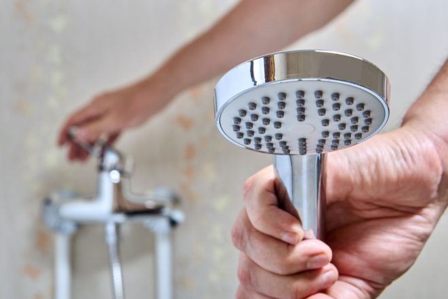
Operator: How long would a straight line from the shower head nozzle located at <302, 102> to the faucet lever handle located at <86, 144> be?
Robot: 49.8 cm
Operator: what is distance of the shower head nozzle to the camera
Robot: 43.0 cm
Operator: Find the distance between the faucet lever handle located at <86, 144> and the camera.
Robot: 89.1 cm
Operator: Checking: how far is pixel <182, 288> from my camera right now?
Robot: 89.7 cm
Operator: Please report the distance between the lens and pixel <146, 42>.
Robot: 93.7 cm
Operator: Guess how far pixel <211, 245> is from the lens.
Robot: 88.5 cm
